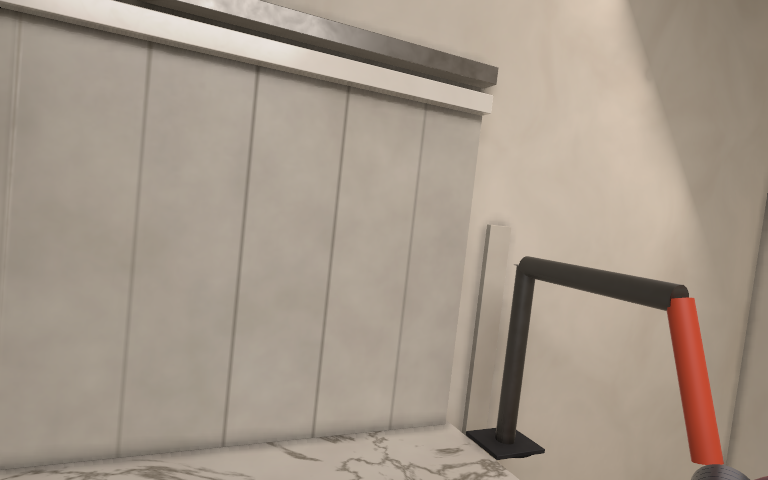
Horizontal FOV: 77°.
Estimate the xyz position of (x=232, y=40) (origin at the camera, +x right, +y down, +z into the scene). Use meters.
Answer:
(-0.321, -0.423, 1.020)

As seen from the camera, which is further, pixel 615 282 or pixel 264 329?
pixel 264 329

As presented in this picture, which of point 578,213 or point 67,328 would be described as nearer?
point 67,328

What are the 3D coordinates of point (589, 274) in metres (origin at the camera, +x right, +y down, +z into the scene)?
(0.456, 0.077, 1.068)

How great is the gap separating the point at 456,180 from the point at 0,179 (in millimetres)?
1019

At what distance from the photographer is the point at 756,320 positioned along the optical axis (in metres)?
2.091

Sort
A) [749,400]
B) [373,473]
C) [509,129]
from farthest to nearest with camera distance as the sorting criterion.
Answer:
1. [749,400]
2. [509,129]
3. [373,473]

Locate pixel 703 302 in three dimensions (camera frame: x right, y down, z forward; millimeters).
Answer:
(1313, 257, 1976)

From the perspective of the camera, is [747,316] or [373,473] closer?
[373,473]

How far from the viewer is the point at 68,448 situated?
3.285ft

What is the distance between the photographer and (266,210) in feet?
3.685

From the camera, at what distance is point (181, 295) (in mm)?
1064

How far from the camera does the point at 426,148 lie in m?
1.283

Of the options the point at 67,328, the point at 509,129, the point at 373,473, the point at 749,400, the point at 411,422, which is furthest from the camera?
the point at 749,400

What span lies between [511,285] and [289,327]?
29.40 inches

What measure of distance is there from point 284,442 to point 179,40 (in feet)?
3.105

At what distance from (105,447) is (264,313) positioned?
428 millimetres

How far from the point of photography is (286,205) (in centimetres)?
114.2

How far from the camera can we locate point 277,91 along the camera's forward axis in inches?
43.60

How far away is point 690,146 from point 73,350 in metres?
2.093

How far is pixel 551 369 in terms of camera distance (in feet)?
5.441

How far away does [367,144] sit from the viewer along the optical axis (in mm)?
1212

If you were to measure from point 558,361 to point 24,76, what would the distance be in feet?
5.454
